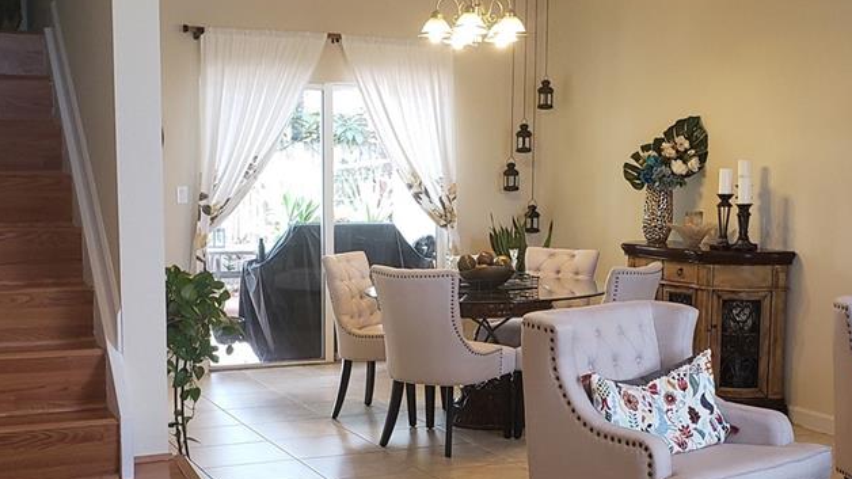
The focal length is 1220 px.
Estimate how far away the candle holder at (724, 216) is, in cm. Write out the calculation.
Opposite edges: (724, 193), (723, 246)
True span ≈ 31.6 cm
Span in the image = √((724 − 723)² + (246 − 193)²) = 53 px
Distance from the camera = focal length × true span ÷ span in the image = 1220 × 31.6 ÷ 53 = 727.4 cm
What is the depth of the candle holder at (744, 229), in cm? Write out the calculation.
Opposite edges: (741, 202), (746, 250)
True span ≈ 27.8 cm
Span in the image = √((746 − 741)² + (250 − 202)²) = 48 px
Distance from the camera = focal length × true span ÷ span in the image = 1220 × 27.8 ÷ 48 = 706.6 cm
